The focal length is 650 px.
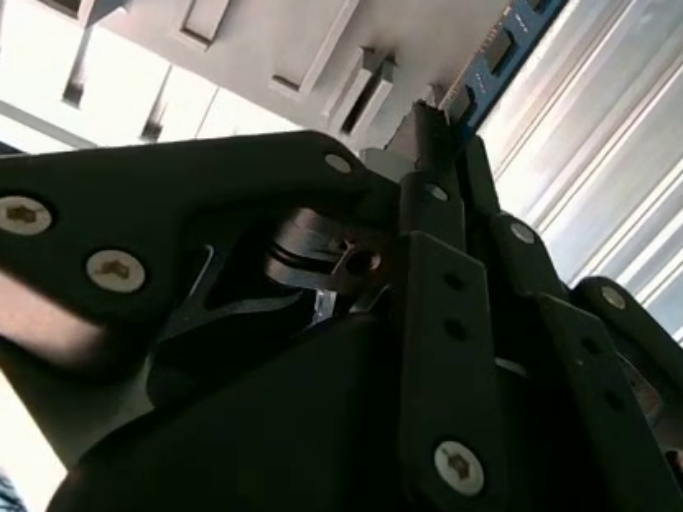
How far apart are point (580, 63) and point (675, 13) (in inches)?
1.79

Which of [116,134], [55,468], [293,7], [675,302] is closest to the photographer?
[55,468]

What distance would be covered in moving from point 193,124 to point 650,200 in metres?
0.235

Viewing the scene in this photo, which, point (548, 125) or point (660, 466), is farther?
point (548, 125)

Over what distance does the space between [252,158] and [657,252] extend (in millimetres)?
301

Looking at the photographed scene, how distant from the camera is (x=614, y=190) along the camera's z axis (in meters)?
0.323

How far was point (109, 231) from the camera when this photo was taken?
0.083 m

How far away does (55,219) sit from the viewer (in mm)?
81

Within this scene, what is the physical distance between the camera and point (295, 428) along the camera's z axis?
0.072 m

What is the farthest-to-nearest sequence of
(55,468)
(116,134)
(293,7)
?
(116,134)
(293,7)
(55,468)

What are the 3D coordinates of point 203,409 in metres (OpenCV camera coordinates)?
(-0.014, 0.016, 0.070)

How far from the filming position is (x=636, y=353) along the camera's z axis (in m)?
0.111

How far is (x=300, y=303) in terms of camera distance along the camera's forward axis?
4.59 inches

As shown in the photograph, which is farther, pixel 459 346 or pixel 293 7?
pixel 293 7

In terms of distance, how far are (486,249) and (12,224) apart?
0.268 ft

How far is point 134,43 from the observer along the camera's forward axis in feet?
0.976

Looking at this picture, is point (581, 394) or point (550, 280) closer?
point (581, 394)

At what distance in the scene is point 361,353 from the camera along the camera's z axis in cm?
8.6

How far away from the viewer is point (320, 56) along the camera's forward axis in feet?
0.910

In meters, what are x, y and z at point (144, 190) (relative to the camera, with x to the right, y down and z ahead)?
(-0.027, -0.009, 0.091)

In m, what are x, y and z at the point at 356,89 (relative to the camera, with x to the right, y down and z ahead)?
(0.006, -0.071, 0.273)

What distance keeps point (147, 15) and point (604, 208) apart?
9.48 inches
